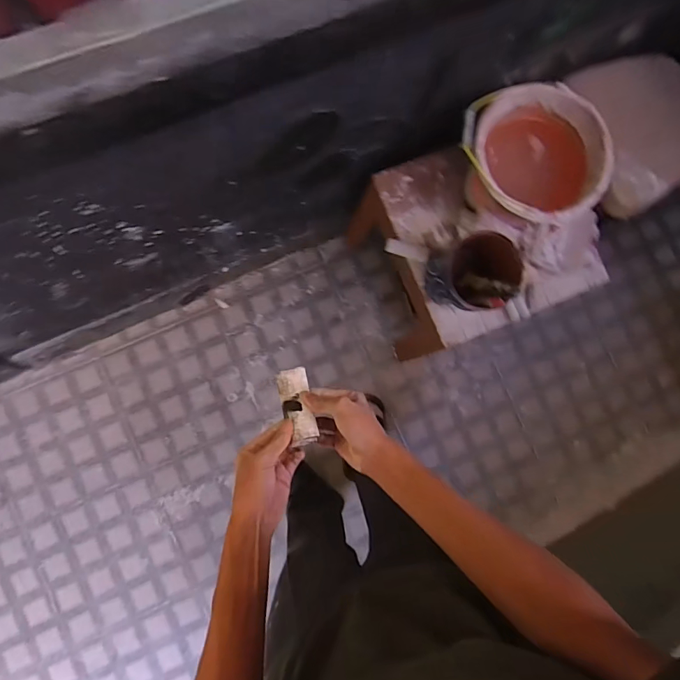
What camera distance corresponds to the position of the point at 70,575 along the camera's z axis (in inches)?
51.62

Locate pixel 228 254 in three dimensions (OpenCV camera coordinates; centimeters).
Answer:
(-31.3, -24.0, 118.0)

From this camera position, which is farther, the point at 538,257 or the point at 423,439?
the point at 423,439

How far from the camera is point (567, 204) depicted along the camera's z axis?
2.952ft

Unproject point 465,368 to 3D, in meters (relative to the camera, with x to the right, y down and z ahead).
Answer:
(0.434, 0.100, 1.453)

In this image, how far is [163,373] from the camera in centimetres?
138.3

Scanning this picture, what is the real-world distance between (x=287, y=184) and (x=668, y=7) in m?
0.928

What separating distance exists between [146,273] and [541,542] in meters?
1.529

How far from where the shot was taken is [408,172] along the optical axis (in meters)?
1.012

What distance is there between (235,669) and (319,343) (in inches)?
42.85

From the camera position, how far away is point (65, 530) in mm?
1330

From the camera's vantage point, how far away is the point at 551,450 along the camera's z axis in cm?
150.1

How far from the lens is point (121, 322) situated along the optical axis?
1319 mm

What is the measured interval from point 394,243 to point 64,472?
1.255 m

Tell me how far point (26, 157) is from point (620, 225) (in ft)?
5.320

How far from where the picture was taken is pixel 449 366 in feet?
4.700

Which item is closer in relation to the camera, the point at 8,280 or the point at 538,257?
the point at 8,280

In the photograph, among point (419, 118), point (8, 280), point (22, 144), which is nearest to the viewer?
point (22, 144)

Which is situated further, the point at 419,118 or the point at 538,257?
the point at 538,257

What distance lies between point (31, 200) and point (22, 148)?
0.137 meters

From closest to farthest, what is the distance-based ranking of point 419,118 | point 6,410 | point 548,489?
1. point 419,118
2. point 6,410
3. point 548,489

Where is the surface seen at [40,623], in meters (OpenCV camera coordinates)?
(-0.919, 0.870, 1.290)

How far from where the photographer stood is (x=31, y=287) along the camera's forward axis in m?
0.870
